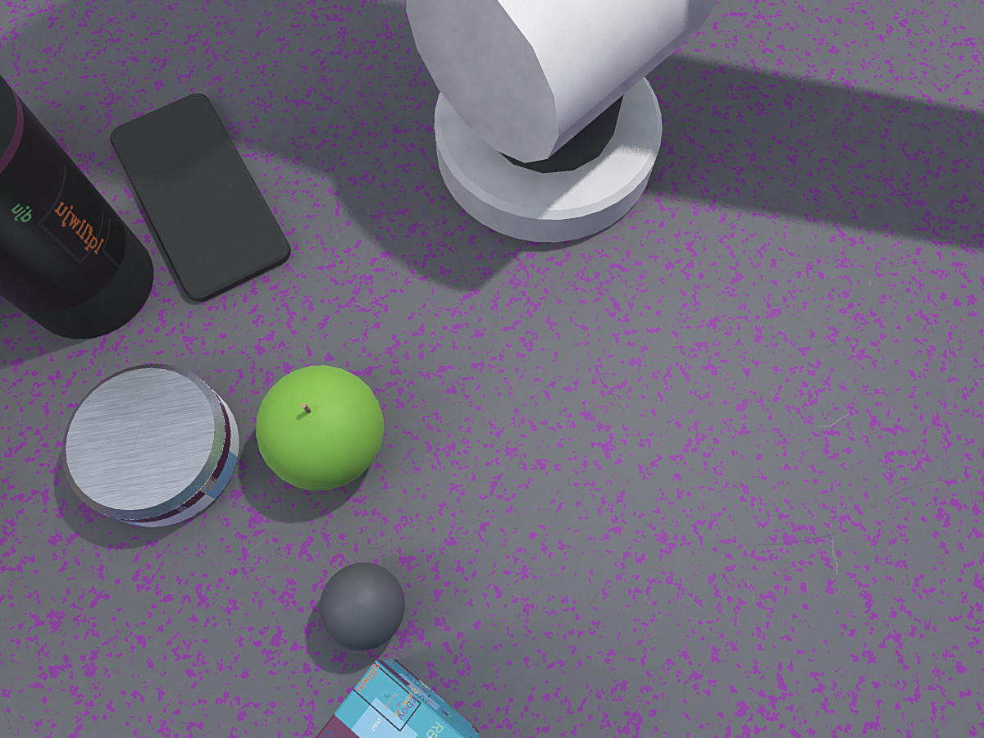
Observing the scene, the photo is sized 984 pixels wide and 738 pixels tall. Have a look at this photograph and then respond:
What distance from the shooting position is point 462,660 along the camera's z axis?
0.409m

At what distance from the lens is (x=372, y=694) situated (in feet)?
1.076

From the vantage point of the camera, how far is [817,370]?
1.525 ft

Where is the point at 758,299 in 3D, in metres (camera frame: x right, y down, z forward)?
(0.163, -0.042, 0.480)

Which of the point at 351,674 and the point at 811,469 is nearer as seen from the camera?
the point at 351,674

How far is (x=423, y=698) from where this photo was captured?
1.119 feet

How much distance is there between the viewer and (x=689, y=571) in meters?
0.425

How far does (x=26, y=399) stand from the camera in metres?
0.455

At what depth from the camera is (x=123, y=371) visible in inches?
16.76

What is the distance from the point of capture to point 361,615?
14.79 inches

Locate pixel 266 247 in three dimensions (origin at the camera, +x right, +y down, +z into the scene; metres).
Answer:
(-0.138, -0.075, 0.481)

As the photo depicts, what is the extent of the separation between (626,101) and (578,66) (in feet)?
0.467

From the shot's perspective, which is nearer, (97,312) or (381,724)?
(381,724)

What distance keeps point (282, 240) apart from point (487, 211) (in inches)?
5.02

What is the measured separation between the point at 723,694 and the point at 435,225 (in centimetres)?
31.5

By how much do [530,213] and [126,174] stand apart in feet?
0.854

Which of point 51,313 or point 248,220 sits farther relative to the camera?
point 248,220
